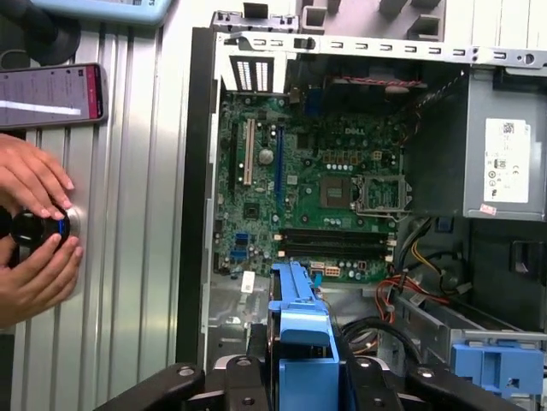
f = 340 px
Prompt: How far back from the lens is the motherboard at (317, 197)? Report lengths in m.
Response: 0.449 m

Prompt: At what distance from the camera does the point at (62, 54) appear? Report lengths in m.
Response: 0.457 m

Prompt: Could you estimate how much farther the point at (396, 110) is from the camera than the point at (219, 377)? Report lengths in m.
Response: 0.292 m

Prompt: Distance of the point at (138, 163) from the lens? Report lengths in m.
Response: 0.465 m

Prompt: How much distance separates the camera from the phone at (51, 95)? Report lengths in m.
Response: 0.453 m

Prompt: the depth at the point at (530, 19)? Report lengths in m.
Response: 0.475 m

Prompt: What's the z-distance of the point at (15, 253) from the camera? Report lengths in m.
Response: 0.437 m

